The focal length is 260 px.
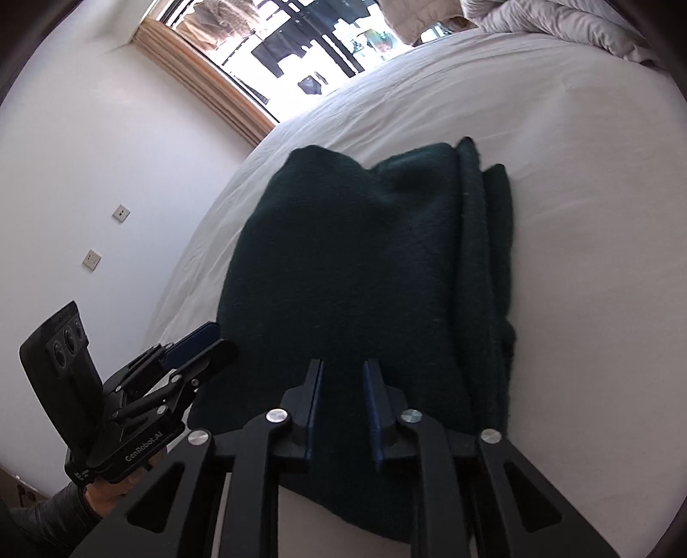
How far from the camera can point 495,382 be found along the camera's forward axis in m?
0.10

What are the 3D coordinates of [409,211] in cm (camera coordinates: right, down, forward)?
(4.8, -6.4, 18.3)

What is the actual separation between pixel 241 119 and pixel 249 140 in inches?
8.83

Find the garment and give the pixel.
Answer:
(365,266)

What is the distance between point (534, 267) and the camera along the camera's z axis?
120 millimetres

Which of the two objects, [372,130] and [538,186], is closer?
[538,186]

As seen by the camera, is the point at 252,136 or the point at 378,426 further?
the point at 252,136

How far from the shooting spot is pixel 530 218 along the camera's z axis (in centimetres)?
13.4

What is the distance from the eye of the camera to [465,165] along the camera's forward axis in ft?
0.58

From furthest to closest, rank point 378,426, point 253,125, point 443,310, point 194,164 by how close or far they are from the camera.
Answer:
point 253,125 → point 194,164 → point 443,310 → point 378,426

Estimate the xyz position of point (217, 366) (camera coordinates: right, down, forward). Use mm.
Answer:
(-96, 51, 180)

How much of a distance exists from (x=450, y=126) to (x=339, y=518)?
363 mm

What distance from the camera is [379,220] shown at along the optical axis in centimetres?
19.2

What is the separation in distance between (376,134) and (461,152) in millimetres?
188

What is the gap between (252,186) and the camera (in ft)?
2.00

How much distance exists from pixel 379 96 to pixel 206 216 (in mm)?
685

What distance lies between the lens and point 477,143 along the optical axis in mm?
196

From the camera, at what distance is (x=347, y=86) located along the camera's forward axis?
2.598 feet
